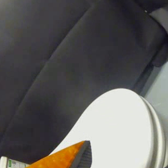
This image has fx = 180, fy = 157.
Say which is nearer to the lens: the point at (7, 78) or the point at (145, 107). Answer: The point at (145, 107)
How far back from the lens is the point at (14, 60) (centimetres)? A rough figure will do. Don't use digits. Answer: Sixty-eight centimetres
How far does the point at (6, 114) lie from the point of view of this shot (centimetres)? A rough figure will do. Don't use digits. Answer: Seventy-five centimetres
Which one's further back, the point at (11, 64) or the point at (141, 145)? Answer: The point at (11, 64)
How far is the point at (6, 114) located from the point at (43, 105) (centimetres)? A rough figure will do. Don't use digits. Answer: Nineteen centimetres
